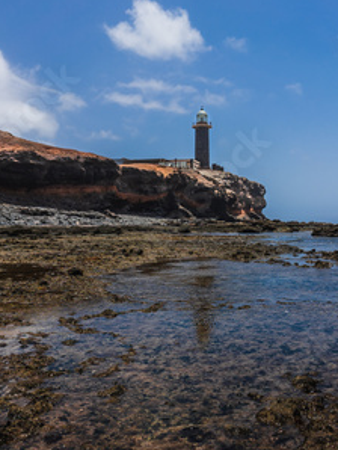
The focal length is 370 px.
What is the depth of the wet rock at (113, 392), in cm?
346.9
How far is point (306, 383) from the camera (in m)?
3.69
